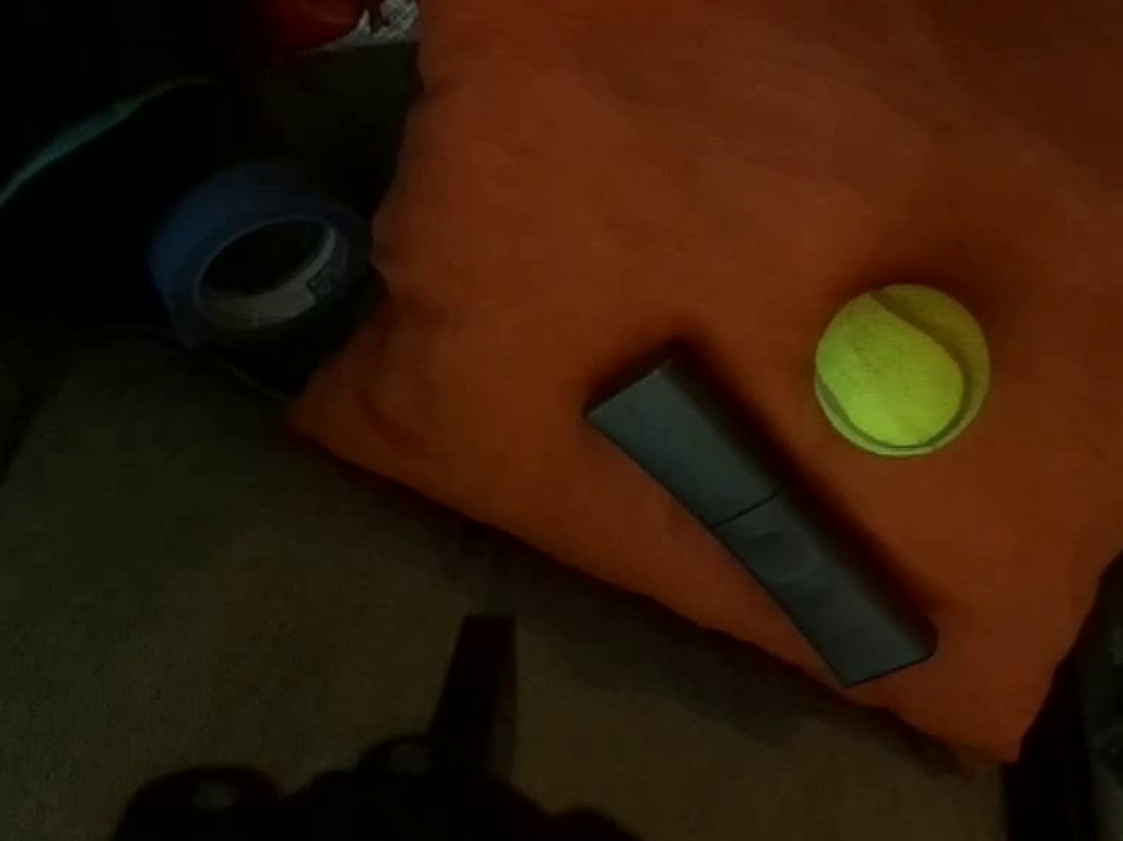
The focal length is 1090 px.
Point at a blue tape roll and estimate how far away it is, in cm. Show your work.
Position in the image: (192, 260)
Edges: (153, 285), (361, 216)
Apparent size = √((361 - 153)² + (285 - 216)²) = 219 px
True size ≈ 10.5 cm
Distance from the camera = focal length · true size / apparent size = 1090 · 10.5 / 219 = 52.3 cm
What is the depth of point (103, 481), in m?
0.537
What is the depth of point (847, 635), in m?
0.490
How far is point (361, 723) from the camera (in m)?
0.505
